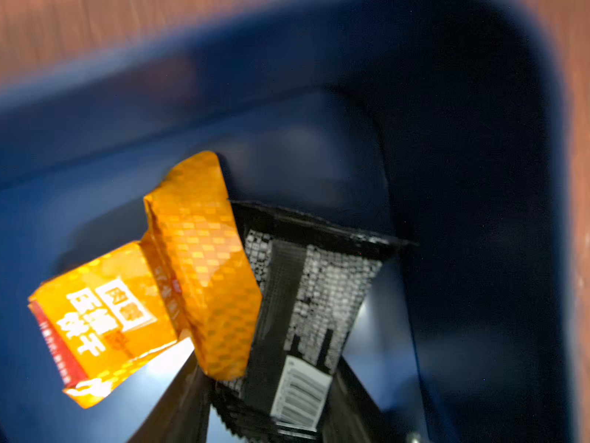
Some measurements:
sensor-to-point at column 217, row 305 distance (m): 0.071
sensor-to-point at column 58, row 242 distance (m): 0.086
sensor-to-point at column 163, row 357 distance (m): 0.099
sensor-to-point at column 304, row 371 distance (m): 0.075
sensor-to-point at column 39, row 31 distance (m): 0.073
sensor-to-point at column 158, row 260 distance (m): 0.080
